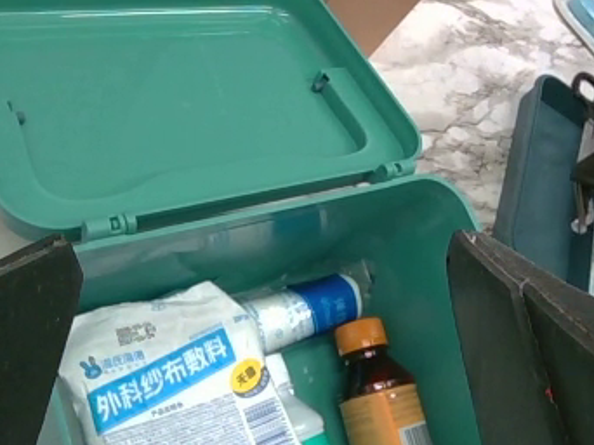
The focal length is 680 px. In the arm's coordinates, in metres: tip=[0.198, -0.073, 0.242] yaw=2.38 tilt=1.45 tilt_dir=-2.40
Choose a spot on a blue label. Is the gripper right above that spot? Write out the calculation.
Blue label: at (151, 386)
Where the gripper would land: (107, 399)
Gap right in the picture ~ 0.019 m
Gap up in the picture ~ 0.008 m
Picture right, in the arm's axes = (cos(yaw), sin(yaw)) = (cos(2.38), sin(2.38)) = (-0.724, 0.690)
Picture up, in the arm's axes = (-sin(yaw), cos(yaw)) = (-0.690, -0.724)
Move = gap right * picture right + gap up * picture up = 0.019 * (-0.724, 0.690) + 0.008 * (-0.690, -0.724) = (-0.019, 0.007) m
New position = tip + move = (0.198, -0.073) + (-0.019, 0.007) = (0.179, -0.066) m
Length of the move = sqrt((-0.019)**2 + 0.007**2) = 0.02025 m
Lined up (within 0.02 m)? 0.02025 >= 0.02, so no
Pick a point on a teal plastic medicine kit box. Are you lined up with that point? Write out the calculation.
Teal plastic medicine kit box: at (193, 126)
Where the gripper would land: (107, 399)
Gap right in the picture ~ 0.024 m
Gap up in the picture ~ 0.135 m
Picture right, in the arm's axes = (cos(yaw), sin(yaw)) = (cos(2.38), sin(2.38)) = (-0.724, 0.690)
Picture up, in the arm's axes = (-sin(yaw), cos(yaw)) = (-0.690, -0.724)
Move = gap right * picture right + gap up * picture up = 0.024 * (-0.724, 0.690) + 0.135 * (-0.690, -0.724) = (-0.111, -0.081) m
New position = tip + move = (0.198, -0.073) + (-0.111, -0.081) = (0.087, -0.154) m
Length of the move = sqrt((-0.111)**2 + (-0.081)**2) = 0.137 m
Lined up (within 0.02 m)? 0.137 >= 0.02, so no
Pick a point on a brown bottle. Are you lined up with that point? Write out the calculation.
Brown bottle: at (382, 414)
Where the gripper would land: (107, 399)
Gap right in the picture ~ 0.150 m
Gap up in the picture ~ 0.013 m, after correcting for the viewing angle (in raw pixels, the point is below the landing spot)
Picture right, in the arm's axes = (cos(yaw), sin(yaw)) = (cos(2.38), sin(2.38)) = (-0.724, 0.690)
Picture up, in the arm's axes = (-sin(yaw), cos(yaw)) = (-0.690, -0.724)
Move = gap right * picture right + gap up * picture up = 0.150 * (-0.724, 0.690) + 0.013 * (-0.690, -0.724) = (-0.118, 0.094) m
New position = tip + move = (0.198, -0.073) + (-0.118, 0.094) = (0.080, 0.021) m
Length of the move = sqrt((-0.118)**2 + 0.094**2) = 0.151 m
Lined up (within 0.02 m)? 0.151 >= 0.02, so no
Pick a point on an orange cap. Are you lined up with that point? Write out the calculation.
Orange cap: at (360, 334)
Where the gripper would land: (107, 399)
Gap right in the picture ~ 0.144 m
Gap up in the picture ~ 0.057 m
Picture right, in the arm's axes = (cos(yaw), sin(yaw)) = (cos(2.38), sin(2.38)) = (-0.724, 0.690)
Picture up, in the arm's axes = (-sin(yaw), cos(yaw)) = (-0.690, -0.724)
Move = gap right * picture right + gap up * picture up = 0.144 * (-0.724, 0.690) + 0.057 * (-0.690, -0.724) = (-0.144, 0.058) m
New position = tip + move = (0.198, -0.073) + (-0.144, 0.058) = (0.054, -0.015) m
Length of the move = sqrt((-0.144)**2 + 0.058**2) = 0.155 m
Lined up (within 0.02 m)? 0.155 >= 0.02, so no
